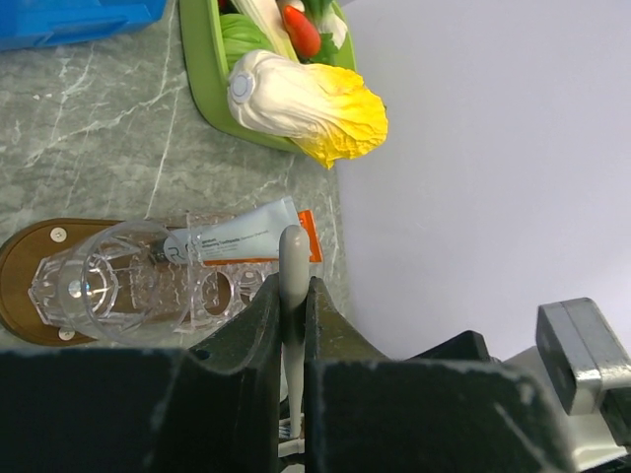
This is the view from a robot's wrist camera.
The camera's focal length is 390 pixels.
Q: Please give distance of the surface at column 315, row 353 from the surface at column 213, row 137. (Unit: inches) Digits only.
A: 17.9
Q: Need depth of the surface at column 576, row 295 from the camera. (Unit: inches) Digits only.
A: 24.0
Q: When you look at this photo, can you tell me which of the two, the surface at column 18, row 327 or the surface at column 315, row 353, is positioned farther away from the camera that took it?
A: surface at column 18, row 327
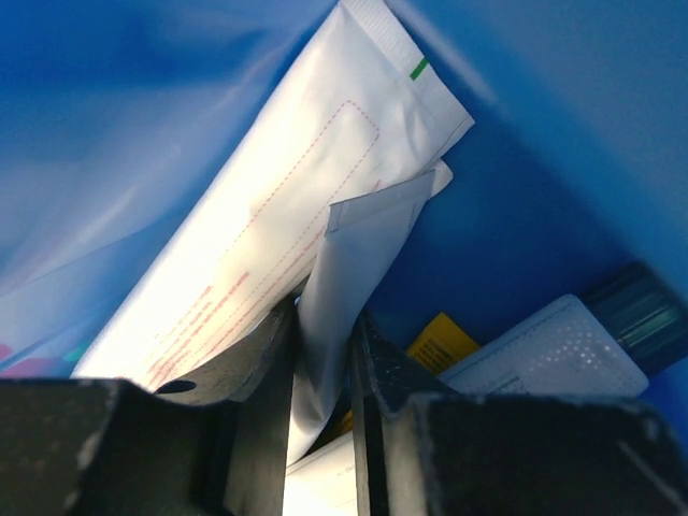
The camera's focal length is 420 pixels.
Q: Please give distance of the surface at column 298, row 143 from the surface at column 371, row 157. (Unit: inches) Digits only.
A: 0.9
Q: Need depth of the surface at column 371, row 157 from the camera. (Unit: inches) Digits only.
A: 5.0
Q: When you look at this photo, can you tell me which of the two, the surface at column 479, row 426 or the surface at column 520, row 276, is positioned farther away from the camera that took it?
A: surface at column 520, row 276
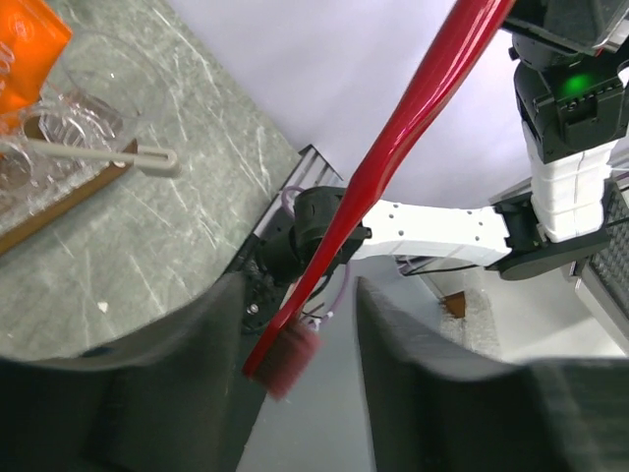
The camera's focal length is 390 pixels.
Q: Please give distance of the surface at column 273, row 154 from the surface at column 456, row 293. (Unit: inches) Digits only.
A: 19.9
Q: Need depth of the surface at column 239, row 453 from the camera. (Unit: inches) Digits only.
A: 14.5
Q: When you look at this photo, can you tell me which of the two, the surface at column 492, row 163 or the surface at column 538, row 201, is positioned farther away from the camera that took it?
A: surface at column 492, row 163
